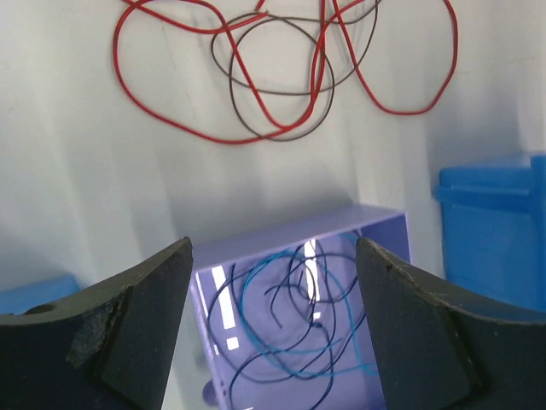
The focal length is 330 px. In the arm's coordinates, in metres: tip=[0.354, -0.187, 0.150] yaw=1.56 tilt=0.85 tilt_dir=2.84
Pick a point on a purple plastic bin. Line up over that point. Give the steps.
Purple plastic bin: pixel (355, 390)
Spot straight below the gripper: (223, 217)
Gap right in the image ≈ 0.132 m
Gap up in the image ≈ -0.185 m
Image right, in the arm's axes = (cos(yaw), sin(yaw)) = (cos(1.56), sin(1.56)) = (0.011, 1.000)
Image up, in the arm's axes = (-sin(yaw), cos(yaw)) = (-1.000, 0.011)
Move = gap right * image right + gap up * image up = 0.132 * (0.011, 1.000) + (-0.185) * (-1.000, 0.011) = (0.186, 0.130) m
New position = tip + move = (0.354, -0.187) + (0.186, 0.130) = (0.540, -0.057) m
Distance to move = sqrt(0.186^2 + 0.130^2) = 0.227 m
Lined up to begin with (within 0.02 m)? 0.227 >= 0.02, so no
